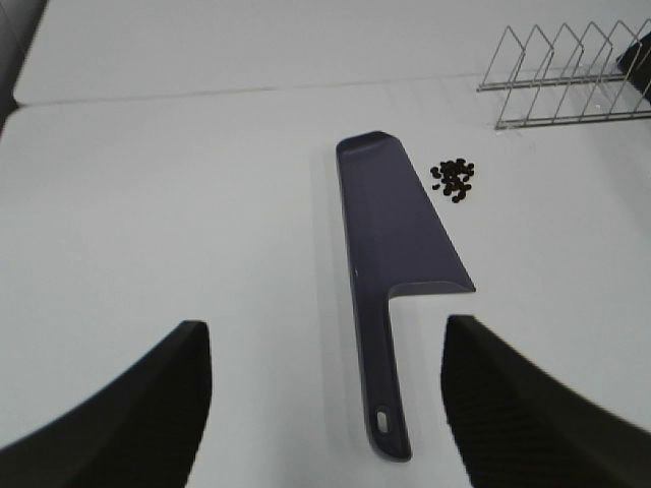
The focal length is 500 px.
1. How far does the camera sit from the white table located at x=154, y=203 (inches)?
It's about 20.1 inches away.
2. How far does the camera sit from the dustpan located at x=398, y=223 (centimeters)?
About 50.3 centimeters from the camera.
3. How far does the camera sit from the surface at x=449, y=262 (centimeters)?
47.7 centimeters, roughly.
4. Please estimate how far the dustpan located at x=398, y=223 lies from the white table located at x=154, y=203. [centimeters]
About 24.8 centimeters.
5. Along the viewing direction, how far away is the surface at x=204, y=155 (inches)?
About 21.9 inches.
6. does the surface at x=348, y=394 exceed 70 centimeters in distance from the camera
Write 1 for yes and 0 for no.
0
